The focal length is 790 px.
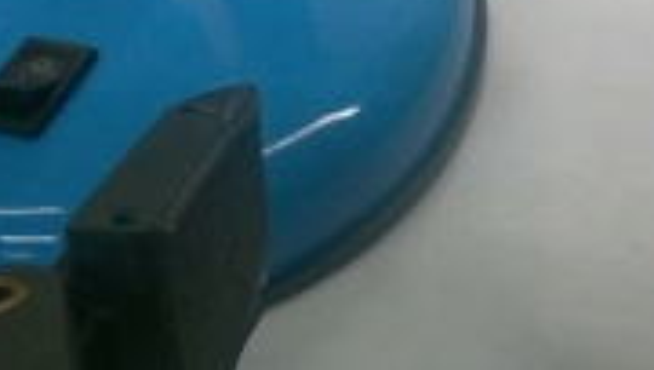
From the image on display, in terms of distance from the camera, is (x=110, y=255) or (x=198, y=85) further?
(x=198, y=85)

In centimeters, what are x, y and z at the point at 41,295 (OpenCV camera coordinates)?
(-2.4, 0.9, 7.2)

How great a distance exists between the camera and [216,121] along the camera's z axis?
9.2cm

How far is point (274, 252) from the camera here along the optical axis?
13.6cm

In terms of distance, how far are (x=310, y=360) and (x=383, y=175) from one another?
0.034m

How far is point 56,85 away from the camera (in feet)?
0.475

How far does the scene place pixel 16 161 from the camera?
14.0 centimetres

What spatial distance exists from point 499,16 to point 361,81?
52 mm

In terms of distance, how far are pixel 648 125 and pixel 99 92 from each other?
10.3cm

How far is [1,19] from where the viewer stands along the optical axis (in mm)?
159

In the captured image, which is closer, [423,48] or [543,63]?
[423,48]

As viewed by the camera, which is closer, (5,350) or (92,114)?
(5,350)

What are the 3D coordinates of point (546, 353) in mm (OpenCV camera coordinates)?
(36, 28, 127)

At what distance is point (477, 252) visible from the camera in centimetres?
14.0

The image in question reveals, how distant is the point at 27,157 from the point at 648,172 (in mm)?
111

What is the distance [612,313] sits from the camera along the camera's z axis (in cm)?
12.9

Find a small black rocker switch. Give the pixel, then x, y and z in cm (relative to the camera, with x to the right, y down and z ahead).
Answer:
(34,88), at (-5.0, -1.7, 14.3)

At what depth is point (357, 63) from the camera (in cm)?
14.1
